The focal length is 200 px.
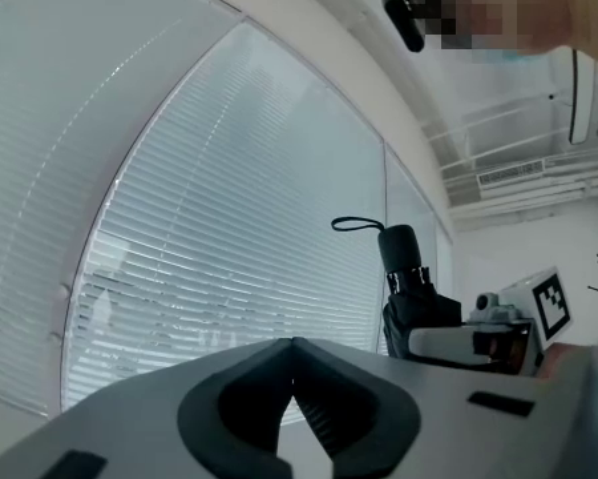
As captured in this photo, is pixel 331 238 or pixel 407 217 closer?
pixel 331 238

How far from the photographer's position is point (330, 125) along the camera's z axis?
0.859 metres

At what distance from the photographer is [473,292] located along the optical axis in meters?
2.219

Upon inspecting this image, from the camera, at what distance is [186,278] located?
0.414 m

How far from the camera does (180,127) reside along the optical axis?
44.0cm

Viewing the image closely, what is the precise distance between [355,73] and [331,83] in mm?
481

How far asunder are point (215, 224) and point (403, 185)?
1323 millimetres

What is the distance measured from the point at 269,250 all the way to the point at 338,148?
60.1cm

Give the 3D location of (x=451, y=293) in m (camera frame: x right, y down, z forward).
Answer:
(1.899, 0.654, 2.111)

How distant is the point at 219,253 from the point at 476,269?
327.0 centimetres

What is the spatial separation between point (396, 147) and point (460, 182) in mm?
1974

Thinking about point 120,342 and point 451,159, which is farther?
point 451,159

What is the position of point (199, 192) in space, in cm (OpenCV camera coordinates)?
(-24.5, -11.9, 46.2)

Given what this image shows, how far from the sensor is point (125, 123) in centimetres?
34.8

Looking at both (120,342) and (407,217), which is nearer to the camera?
(120,342)

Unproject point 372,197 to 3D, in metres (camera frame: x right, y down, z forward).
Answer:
(0.382, -0.219, 1.000)

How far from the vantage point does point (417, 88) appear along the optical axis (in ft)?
5.607

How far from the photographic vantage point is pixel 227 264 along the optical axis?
1.586 feet

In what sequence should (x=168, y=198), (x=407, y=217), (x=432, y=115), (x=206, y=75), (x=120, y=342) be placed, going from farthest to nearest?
(x=432, y=115) > (x=407, y=217) > (x=206, y=75) > (x=168, y=198) > (x=120, y=342)

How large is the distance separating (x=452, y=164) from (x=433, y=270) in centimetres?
179.4

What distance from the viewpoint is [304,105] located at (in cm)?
77.1

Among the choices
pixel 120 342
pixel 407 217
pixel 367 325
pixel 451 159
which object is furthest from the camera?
pixel 451 159

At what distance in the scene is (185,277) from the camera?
1.355 feet
